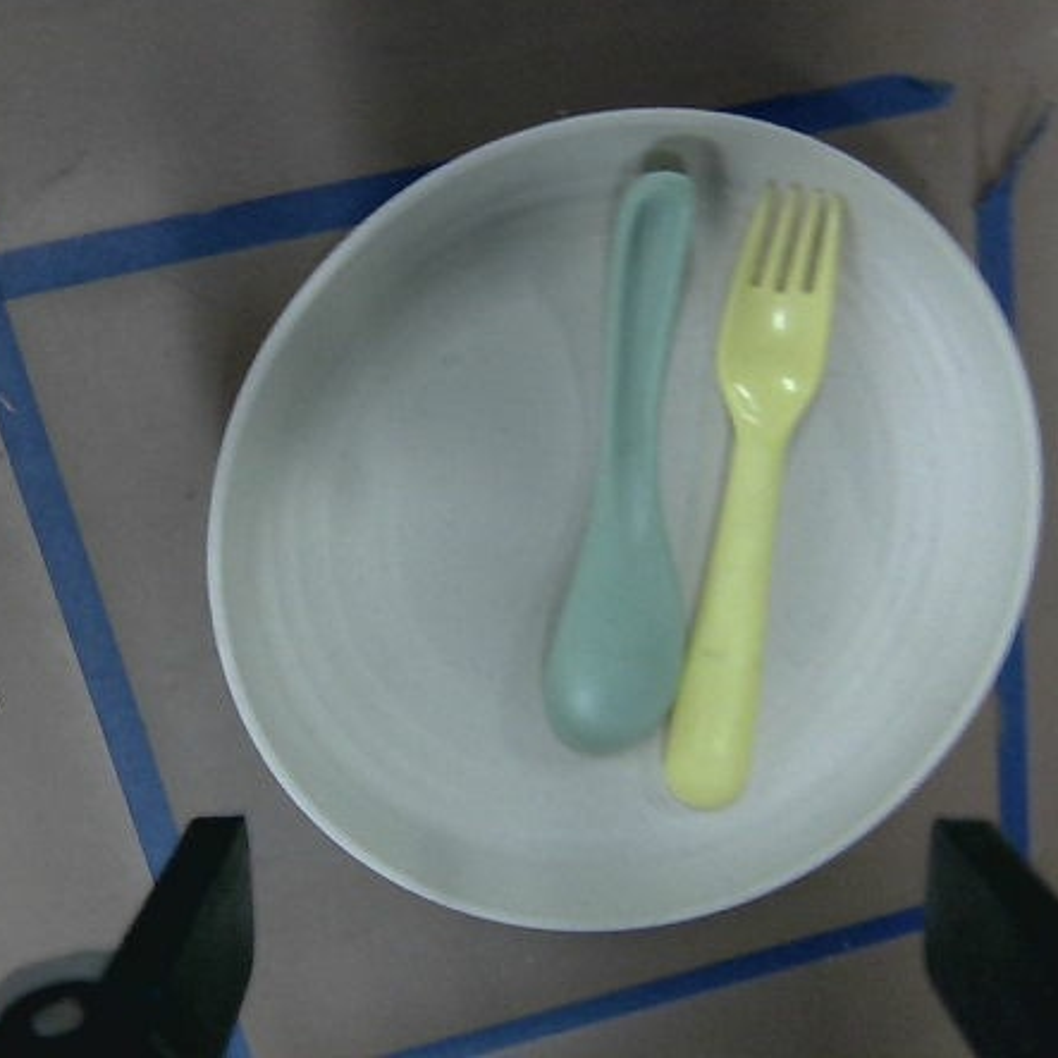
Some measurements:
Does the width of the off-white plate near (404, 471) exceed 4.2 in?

yes

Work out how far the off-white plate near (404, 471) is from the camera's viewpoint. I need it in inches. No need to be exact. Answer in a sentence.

From the lens, the off-white plate near (404, 471) is about 11 in away.

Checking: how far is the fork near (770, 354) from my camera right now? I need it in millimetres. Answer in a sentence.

Along the camera's viewing axis, the fork near (770, 354) is 260 mm out.

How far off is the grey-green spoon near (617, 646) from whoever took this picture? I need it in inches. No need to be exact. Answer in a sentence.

Relative to the camera, the grey-green spoon near (617, 646) sits at a depth of 11 in.

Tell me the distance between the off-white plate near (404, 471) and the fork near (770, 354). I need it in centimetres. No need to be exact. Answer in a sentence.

distance from the off-white plate near (404, 471) to the fork near (770, 354) is roughly 9 cm

